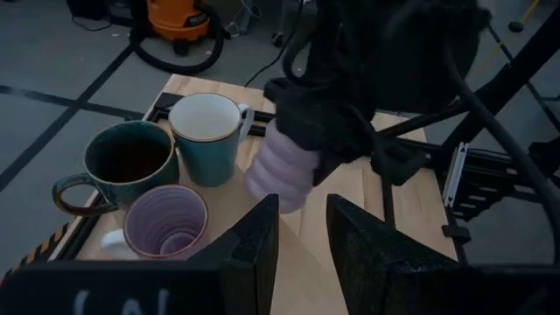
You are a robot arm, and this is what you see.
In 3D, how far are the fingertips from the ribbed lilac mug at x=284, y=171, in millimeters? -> 196
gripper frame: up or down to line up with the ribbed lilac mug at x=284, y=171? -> down
